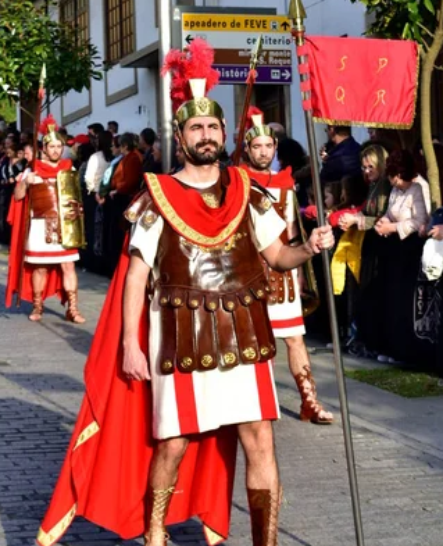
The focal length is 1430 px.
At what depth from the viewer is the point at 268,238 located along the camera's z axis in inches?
225

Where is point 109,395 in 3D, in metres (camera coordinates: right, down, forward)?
(-0.45, 0.49, 5.79)

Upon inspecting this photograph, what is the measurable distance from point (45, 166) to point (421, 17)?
567 cm

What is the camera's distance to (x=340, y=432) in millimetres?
8614

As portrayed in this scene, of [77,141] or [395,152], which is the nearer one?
[395,152]

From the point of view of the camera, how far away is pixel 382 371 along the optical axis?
35.3ft

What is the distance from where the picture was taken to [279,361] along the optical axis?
38.3 ft

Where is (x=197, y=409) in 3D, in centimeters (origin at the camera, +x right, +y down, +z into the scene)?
(-9, 52, 553)

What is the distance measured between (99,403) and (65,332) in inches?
321

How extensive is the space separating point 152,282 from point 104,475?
2.69ft

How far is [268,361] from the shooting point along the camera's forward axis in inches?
222

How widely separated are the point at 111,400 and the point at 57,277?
961cm

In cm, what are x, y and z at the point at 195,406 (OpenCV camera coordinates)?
(-10, 51, 553)

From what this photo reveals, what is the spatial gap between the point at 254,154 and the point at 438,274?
1.81 metres

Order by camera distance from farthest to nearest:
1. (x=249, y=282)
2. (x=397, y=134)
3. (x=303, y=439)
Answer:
(x=397, y=134) → (x=303, y=439) → (x=249, y=282)

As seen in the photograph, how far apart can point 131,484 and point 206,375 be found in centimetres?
65

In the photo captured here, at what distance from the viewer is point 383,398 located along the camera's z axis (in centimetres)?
970

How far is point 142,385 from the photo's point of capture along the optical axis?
5.81 metres

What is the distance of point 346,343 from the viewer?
1191 cm

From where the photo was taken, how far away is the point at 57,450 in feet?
27.0

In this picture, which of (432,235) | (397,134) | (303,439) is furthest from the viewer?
(397,134)

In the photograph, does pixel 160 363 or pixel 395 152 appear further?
pixel 395 152
